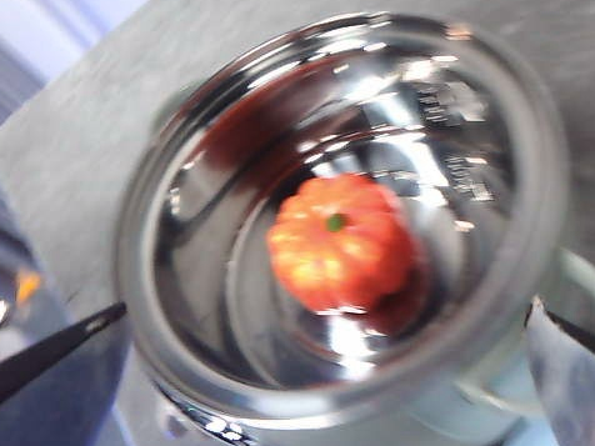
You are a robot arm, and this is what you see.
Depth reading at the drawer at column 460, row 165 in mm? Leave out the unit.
drawer not found

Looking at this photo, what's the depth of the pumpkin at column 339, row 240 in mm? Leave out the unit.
296

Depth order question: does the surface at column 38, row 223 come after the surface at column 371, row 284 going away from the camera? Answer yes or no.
yes

